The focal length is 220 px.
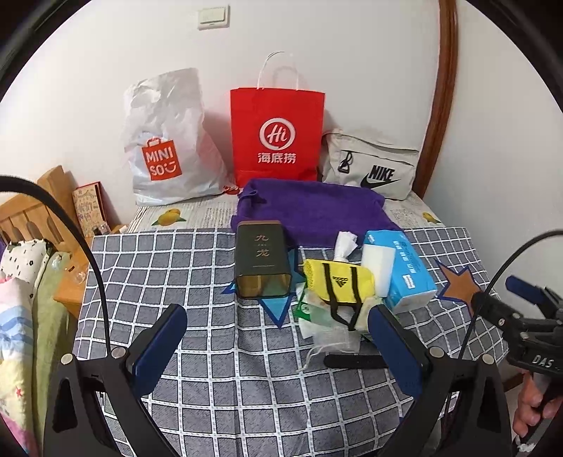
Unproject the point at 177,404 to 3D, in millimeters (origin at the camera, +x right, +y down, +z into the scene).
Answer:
(-128, 205, 197)

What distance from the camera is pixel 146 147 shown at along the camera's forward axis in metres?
0.374

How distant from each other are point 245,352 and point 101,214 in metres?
0.773

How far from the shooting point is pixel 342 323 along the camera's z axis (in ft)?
0.889

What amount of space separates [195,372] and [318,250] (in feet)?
1.003

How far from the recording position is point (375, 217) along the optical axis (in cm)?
49.3

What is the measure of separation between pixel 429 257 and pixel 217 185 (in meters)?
0.553

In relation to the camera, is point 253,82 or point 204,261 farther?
point 253,82

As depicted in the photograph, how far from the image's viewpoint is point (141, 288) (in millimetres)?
320

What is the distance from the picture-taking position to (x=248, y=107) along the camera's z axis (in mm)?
432

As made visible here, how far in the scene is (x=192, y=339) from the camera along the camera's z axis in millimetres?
267

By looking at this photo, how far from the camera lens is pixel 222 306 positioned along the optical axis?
1.025 ft

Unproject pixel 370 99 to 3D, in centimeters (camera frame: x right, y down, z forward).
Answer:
(30.5, -47.9, 54.7)

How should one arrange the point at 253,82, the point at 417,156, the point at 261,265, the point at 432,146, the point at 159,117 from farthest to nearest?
the point at 432,146
the point at 417,156
the point at 253,82
the point at 159,117
the point at 261,265

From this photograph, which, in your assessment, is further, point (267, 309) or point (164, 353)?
point (267, 309)

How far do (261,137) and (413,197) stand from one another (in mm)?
551

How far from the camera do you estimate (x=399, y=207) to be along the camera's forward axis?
0.576 m

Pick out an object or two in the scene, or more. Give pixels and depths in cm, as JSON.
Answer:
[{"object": "purple towel", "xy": [312, 207], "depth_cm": 52.0}, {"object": "white plastic bag", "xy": [169, 140], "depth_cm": 37.5}, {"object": "checked cloth", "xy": [229, 351], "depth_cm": 25.6}, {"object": "blue tissue pack", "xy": [404, 270], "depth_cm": 31.1}, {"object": "red paper bag", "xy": [276, 135], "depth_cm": 48.4}, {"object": "dark tin", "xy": [262, 262], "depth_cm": 30.8}]
